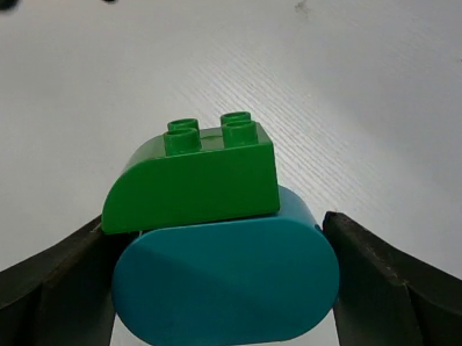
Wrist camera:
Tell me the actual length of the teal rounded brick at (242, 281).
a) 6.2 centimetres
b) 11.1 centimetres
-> a
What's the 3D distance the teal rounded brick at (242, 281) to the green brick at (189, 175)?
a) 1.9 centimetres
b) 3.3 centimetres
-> b
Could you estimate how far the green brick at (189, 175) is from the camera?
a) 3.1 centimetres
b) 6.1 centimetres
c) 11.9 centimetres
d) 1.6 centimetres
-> c
